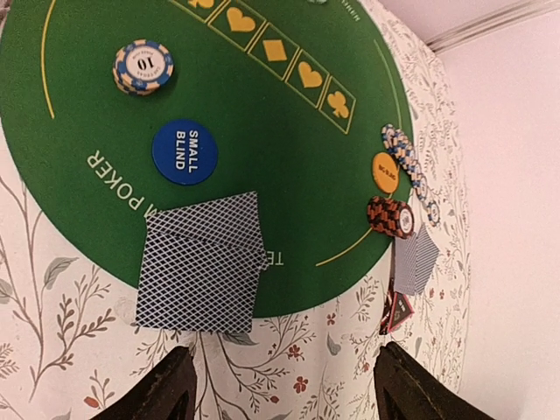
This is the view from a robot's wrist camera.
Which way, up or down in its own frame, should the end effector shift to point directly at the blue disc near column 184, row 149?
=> Up
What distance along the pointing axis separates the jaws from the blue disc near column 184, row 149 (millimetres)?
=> 134 millimetres
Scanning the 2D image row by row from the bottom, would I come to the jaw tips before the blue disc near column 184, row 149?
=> Yes
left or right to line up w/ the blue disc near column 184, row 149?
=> Left
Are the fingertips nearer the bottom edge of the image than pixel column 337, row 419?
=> No
